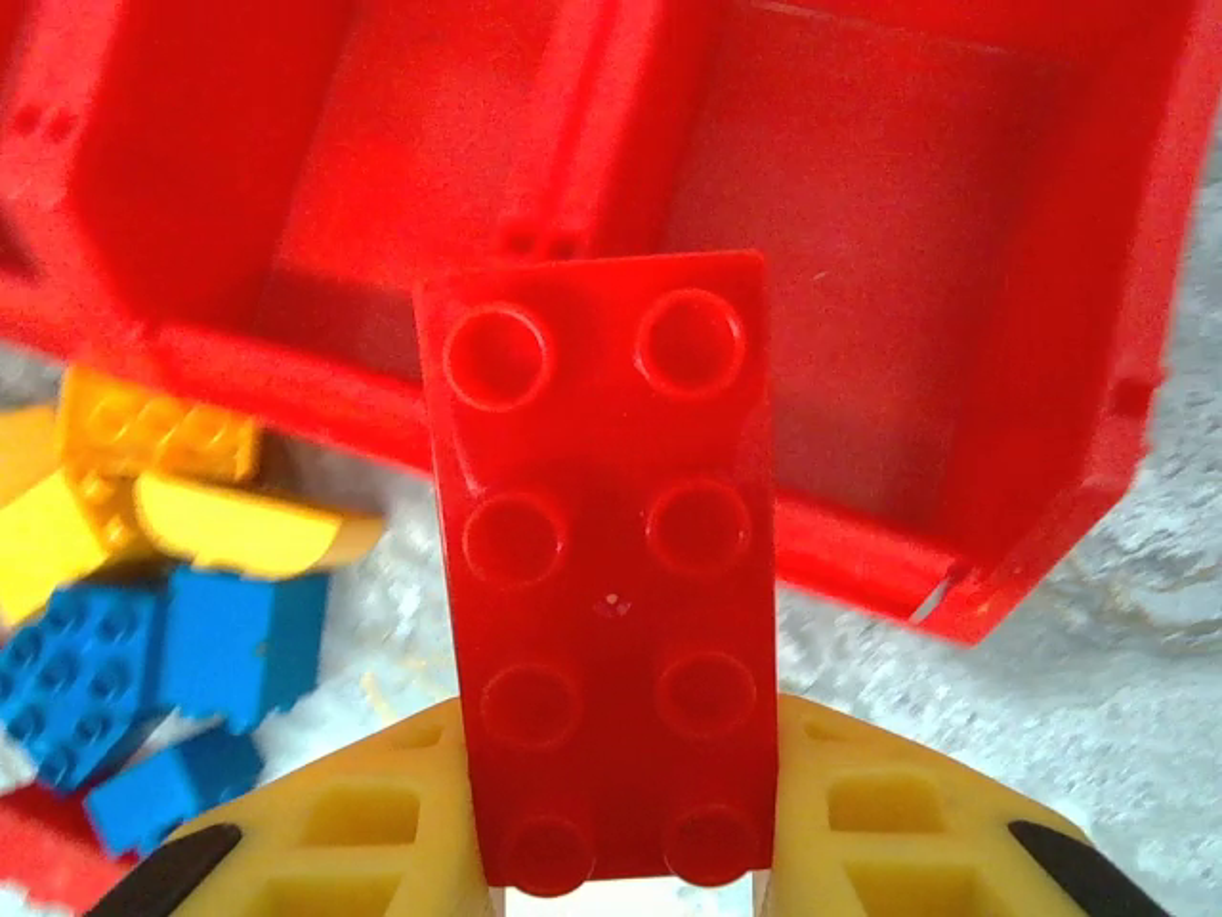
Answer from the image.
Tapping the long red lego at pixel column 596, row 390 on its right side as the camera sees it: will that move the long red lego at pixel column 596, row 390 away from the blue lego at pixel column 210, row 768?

No.

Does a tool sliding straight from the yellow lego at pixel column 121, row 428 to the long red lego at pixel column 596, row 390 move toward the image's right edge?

Yes.

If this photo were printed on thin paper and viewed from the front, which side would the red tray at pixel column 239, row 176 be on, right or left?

Left.

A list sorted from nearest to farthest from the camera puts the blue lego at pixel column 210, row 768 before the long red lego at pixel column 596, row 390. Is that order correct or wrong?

Wrong.

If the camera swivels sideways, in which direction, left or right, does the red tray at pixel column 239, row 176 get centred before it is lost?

Left.

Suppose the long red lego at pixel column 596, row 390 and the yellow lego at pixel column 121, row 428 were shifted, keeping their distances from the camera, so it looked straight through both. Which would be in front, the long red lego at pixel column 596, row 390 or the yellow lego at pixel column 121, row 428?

The long red lego.

